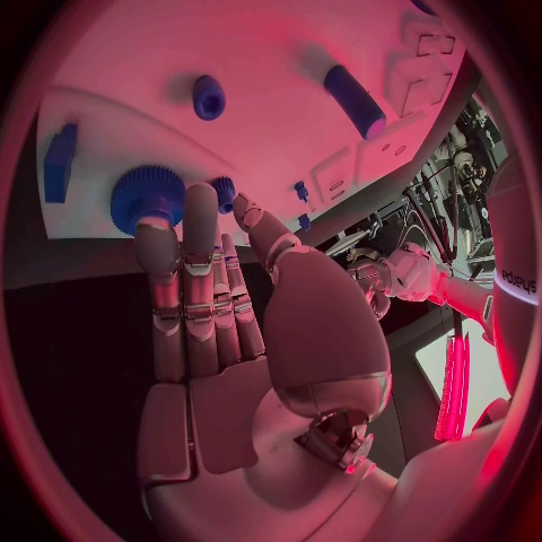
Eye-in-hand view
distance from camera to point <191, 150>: 8.2 cm
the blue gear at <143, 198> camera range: 7.7 cm
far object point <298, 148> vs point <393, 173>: point <393, 173>
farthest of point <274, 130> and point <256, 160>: point <256, 160>
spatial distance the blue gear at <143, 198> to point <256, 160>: 9.2 cm
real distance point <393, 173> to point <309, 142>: 29.7 cm
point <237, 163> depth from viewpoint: 11.2 cm
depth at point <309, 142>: 11.9 cm
